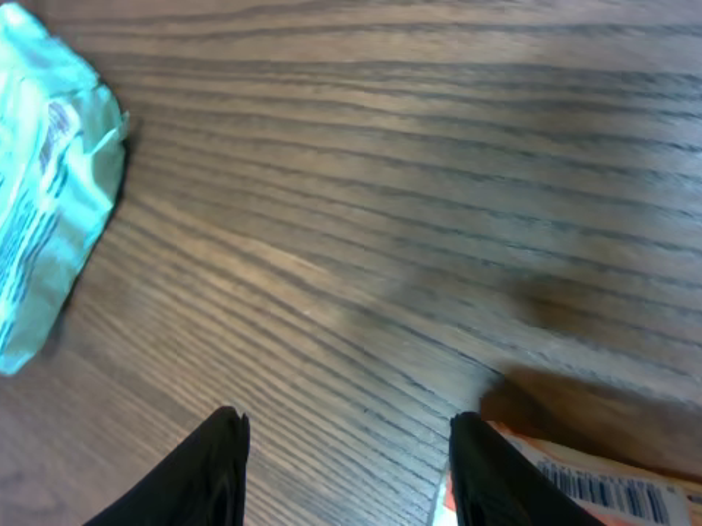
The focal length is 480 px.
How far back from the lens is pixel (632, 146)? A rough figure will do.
0.10 metres.
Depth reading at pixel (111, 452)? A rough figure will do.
0.20 metres.
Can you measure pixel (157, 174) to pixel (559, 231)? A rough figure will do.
0.13 metres.
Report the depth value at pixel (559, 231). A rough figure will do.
0.11 metres.
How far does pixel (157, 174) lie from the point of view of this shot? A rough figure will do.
0.17 metres.
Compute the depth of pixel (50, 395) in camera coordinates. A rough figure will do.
0.22 metres.
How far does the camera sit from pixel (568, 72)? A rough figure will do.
0.11 metres.
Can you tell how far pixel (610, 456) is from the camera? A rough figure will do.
0.12 metres.
